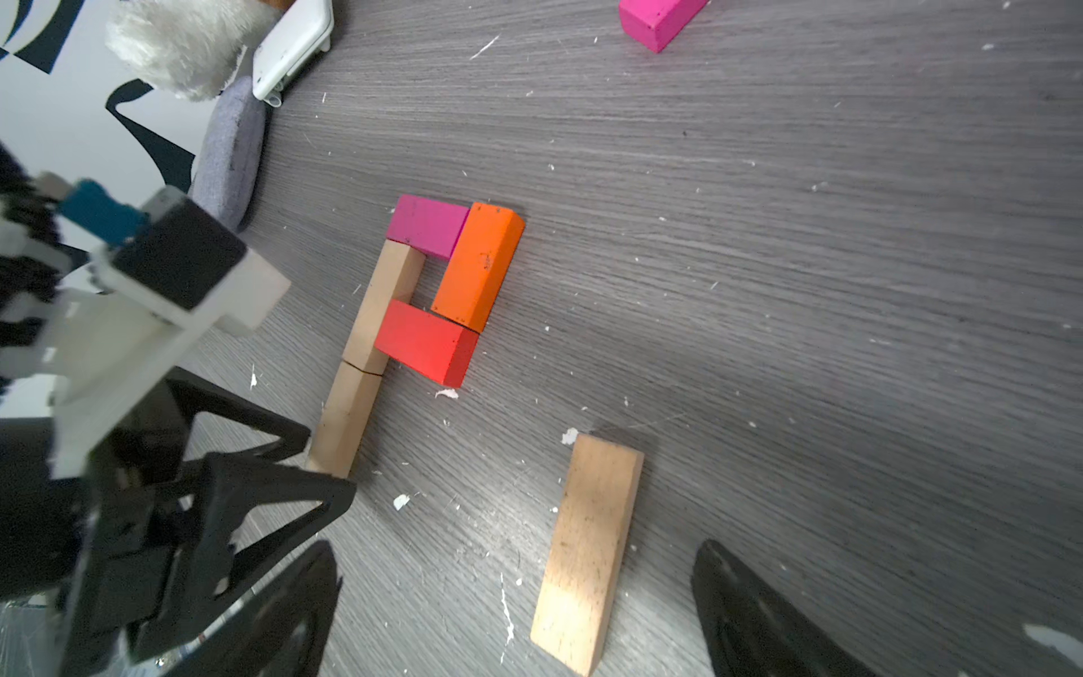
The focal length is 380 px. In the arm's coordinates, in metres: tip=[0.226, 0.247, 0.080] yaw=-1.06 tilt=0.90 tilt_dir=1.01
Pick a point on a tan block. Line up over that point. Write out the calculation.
Tan block: pixel (569, 628)
Spot straight below the gripper: (598, 529)
Gap right in the picture ≈ -0.013 m
Gap up in the picture ≈ -0.032 m
Picture right, in the arm's axes = (cos(yaw), sin(yaw)) = (cos(-1.06), sin(-1.06)) = (0.489, -0.872)
Picture up, in the arm's axes = (-sin(yaw), cos(yaw)) = (0.872, 0.489)
Move = gap right * picture right + gap up * picture up = -0.013 * (0.489, -0.872) + (-0.032) * (0.872, 0.489) = (-0.034, -0.004) m
New position = tip + move = (0.226, 0.247) + (-0.034, -0.004) = (0.192, 0.243) m
Length of the move = sqrt((-0.034)^2 + (-0.004)^2) = 0.034 m
Lined up before moving (within 0.02 m)? 0.034 >= 0.02, so no
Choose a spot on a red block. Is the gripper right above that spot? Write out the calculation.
Red block: pixel (419, 339)
Spot straight below the gripper: (598, 529)
Gap right in the picture ≈ -0.095 m
Gap up in the picture ≈ 0.081 m
Picture right, in the arm's axes = (cos(yaw), sin(yaw)) = (cos(-1.06), sin(-1.06)) = (0.489, -0.872)
Picture up, in the arm's axes = (-sin(yaw), cos(yaw)) = (0.872, 0.489)
Move = gap right * picture right + gap up * picture up = -0.095 * (0.489, -0.872) + 0.081 * (0.872, 0.489) = (0.024, 0.122) m
New position = tip + move = (0.226, 0.247) + (0.024, 0.122) = (0.250, 0.369) m
Length of the move = sqrt(0.024^2 + 0.122^2) = 0.124 m
Lined up (within 0.02 m)? 0.124 >= 0.02, so no
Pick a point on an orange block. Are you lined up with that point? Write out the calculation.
Orange block: pixel (487, 245)
Spot straight below the gripper: (598, 529)
Gap right in the picture ≈ -0.051 m
Gap up in the picture ≈ 0.120 m
Picture right, in the arm's axes = (cos(yaw), sin(yaw)) = (cos(-1.06), sin(-1.06)) = (0.489, -0.872)
Picture up, in the arm's axes = (-sin(yaw), cos(yaw)) = (0.872, 0.489)
Move = gap right * picture right + gap up * picture up = -0.051 * (0.489, -0.872) + 0.120 * (0.872, 0.489) = (0.080, 0.103) m
New position = tip + move = (0.226, 0.247) + (0.080, 0.103) = (0.306, 0.350) m
Length of the move = sqrt(0.080^2 + 0.103^2) = 0.130 m
Lined up (within 0.02 m)? 0.130 >= 0.02, so no
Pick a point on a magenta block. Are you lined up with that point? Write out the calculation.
Magenta block: pixel (426, 221)
Spot straight below the gripper: (598, 529)
Gap right in the picture ≈ -0.094 m
Gap up in the picture ≈ 0.147 m
Picture right, in the arm's axes = (cos(yaw), sin(yaw)) = (cos(-1.06), sin(-1.06)) = (0.489, -0.872)
Picture up, in the arm's axes = (-sin(yaw), cos(yaw)) = (0.872, 0.489)
Move = gap right * picture right + gap up * picture up = -0.094 * (0.489, -0.872) + 0.147 * (0.872, 0.489) = (0.082, 0.154) m
New position = tip + move = (0.226, 0.247) + (0.082, 0.154) = (0.308, 0.401) m
Length of the move = sqrt(0.082^2 + 0.154^2) = 0.174 m
Lined up (within 0.02 m)? 0.174 >= 0.02, so no
